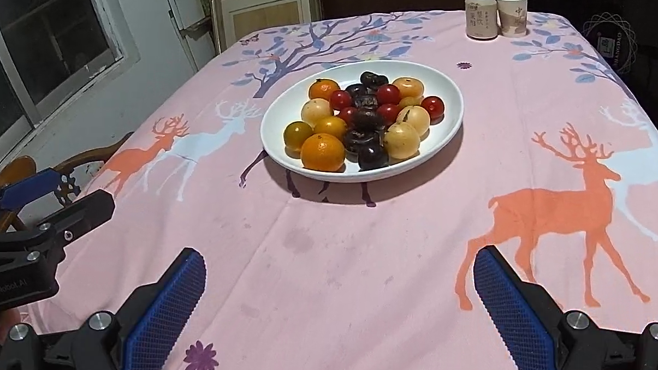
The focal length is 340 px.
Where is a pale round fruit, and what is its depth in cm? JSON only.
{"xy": [400, 142], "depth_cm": 34.6}
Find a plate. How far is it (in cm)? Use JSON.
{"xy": [285, 110], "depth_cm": 47.4}
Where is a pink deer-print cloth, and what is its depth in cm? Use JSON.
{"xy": [331, 358], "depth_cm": 21.7}
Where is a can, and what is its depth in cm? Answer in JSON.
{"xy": [482, 26], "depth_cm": 58.4}
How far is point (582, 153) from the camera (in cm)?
31.5
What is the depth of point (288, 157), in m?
0.399
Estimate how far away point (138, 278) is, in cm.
29.8
